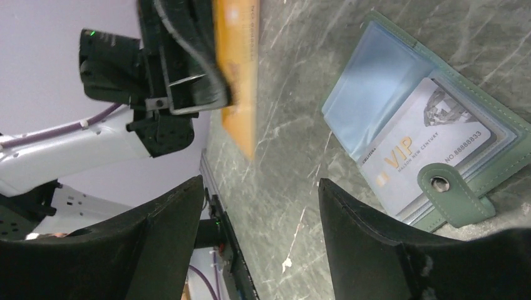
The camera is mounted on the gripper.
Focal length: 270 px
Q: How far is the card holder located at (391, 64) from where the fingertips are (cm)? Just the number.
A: 13.5
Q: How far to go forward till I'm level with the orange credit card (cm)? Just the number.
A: 7.7
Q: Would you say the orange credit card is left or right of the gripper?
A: left
